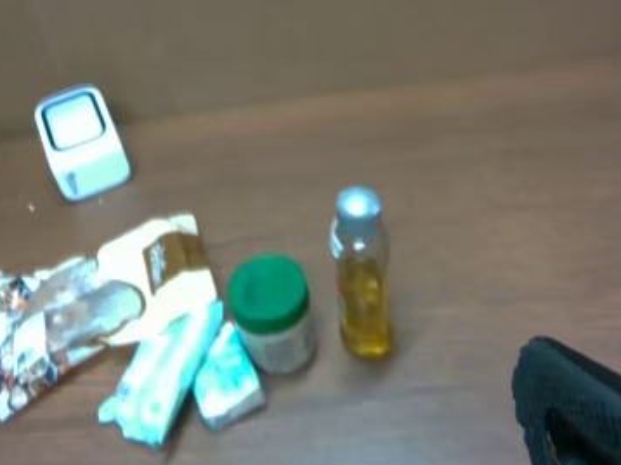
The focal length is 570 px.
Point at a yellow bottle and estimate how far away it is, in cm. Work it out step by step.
Pixel: (358, 236)
Edges: (337, 274), (385, 271)
Span in the image = √((385 - 337)² + (274 - 271)²) = 48 px
Physical span ≈ 3.6 cm
Distance = focal length × physical span / span in the image = 570 × 3.6 / 48 = 42.8 cm
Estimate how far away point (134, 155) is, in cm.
77.5
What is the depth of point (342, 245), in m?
0.42
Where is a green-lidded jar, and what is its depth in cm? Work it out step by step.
Pixel: (269, 290)
Edges: (257, 258), (290, 371)
Span in the image = √((290 - 257)² + (371 - 258)²) = 118 px
Physical span ≈ 10.0 cm
Distance = focal length × physical span / span in the image = 570 × 10.0 / 118 = 48.3 cm
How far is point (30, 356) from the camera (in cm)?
50.7
